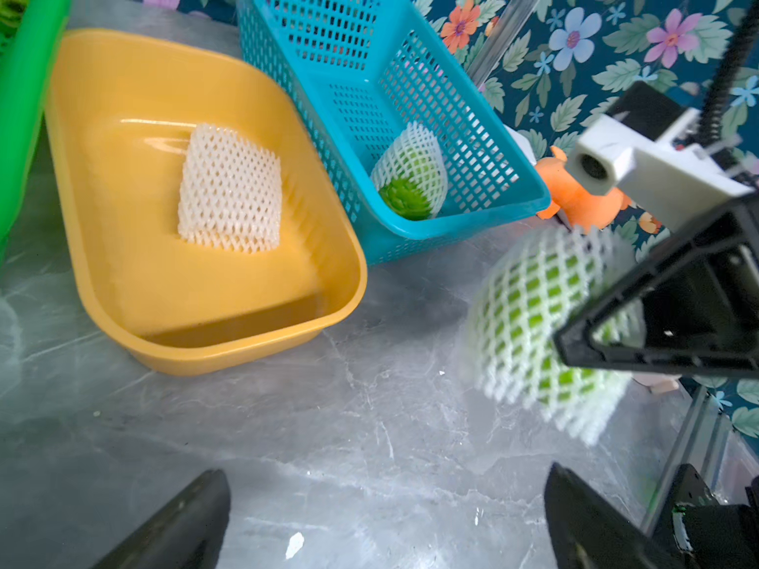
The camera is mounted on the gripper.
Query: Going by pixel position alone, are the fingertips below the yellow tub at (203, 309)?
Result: Yes
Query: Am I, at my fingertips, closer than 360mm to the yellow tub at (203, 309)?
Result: Yes
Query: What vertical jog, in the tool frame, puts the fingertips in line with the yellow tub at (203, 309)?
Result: Down 27mm
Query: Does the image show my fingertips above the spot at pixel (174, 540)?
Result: Yes
